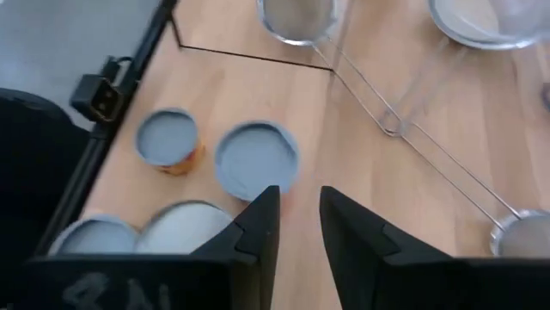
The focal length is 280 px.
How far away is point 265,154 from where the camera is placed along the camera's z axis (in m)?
0.213

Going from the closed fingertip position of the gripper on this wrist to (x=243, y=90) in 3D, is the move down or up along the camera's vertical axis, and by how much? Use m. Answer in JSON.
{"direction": "up", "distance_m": 0.095}

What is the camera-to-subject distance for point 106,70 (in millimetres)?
354

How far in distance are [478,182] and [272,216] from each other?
347 mm

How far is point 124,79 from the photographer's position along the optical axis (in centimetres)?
39.7

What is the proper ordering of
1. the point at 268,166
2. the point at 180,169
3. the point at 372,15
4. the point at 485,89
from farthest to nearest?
the point at 372,15 → the point at 485,89 → the point at 180,169 → the point at 268,166

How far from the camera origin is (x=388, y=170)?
337mm

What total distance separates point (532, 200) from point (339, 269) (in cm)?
36.5

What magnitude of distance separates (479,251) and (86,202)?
0.450m

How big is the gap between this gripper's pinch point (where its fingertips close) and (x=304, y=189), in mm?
177

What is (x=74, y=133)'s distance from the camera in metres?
0.380

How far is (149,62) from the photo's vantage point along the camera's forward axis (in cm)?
41.9

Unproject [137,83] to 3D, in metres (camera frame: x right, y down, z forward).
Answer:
(-0.199, -0.104, 0.403)

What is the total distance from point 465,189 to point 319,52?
0.265m

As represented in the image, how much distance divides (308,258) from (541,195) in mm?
282

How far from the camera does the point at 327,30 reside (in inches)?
16.08

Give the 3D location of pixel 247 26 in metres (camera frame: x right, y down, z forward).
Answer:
(-0.043, -0.204, 0.439)

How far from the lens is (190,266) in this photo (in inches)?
1.31

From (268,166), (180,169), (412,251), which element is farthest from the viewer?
(180,169)

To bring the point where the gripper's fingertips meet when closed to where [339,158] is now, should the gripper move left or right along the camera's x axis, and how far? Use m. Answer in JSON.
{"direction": "right", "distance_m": 0.069}

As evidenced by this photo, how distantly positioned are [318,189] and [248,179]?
14.4 cm

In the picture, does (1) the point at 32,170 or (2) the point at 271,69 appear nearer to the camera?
(2) the point at 271,69

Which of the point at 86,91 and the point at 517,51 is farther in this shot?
the point at 517,51

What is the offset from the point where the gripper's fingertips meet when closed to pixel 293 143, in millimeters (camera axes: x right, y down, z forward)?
(4, -27, 102)

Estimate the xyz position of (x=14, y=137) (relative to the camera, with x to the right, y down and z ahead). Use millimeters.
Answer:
(-403, -27, 426)

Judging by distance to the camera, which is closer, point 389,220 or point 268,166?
point 268,166

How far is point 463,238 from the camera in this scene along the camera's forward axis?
303 mm
